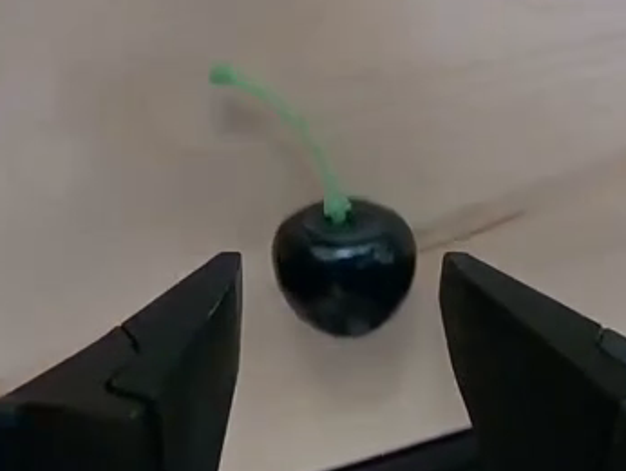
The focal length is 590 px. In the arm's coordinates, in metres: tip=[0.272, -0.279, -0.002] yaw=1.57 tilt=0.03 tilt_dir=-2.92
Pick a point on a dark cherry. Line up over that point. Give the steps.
Dark cherry: pixel (342, 265)
Where the gripper would land: (352, 283)
Gap right in the picture ~ -0.002 m
Gap up in the picture ~ 0.005 m
Picture right, in the arm's axes = (cos(yaw), sin(yaw)) = (cos(1.57), sin(1.57)) = (0.001, 1.000)
Picture up, in the arm's axes = (-sin(yaw), cos(yaw)) = (-1.000, 0.001)
Move = gap right * picture right + gap up * picture up = -0.002 * (0.001, 1.000) + 0.005 * (-1.000, 0.001) = (-0.005, -0.002) m
Goal = tip + move = (0.272, -0.279) + (-0.005, -0.002) = (0.267, -0.281) m
Length of the move = sqrt((-0.005)**2 + (-0.002)**2) = 0.005 m
Already lined up (within 0.02 m)? 0.005 < 0.02, so yes
